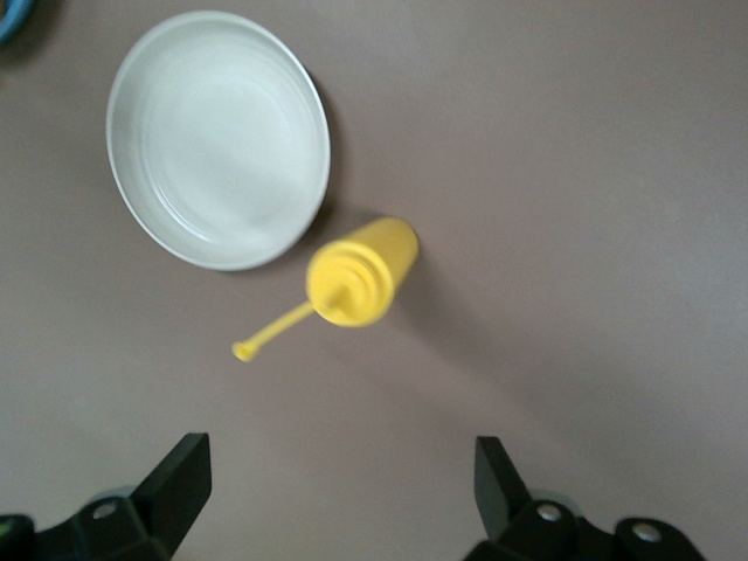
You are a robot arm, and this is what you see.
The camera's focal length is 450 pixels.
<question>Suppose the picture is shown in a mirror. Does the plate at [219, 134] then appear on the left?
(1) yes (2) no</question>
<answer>2</answer>
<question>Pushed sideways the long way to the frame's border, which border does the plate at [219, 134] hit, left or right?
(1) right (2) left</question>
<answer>1</answer>
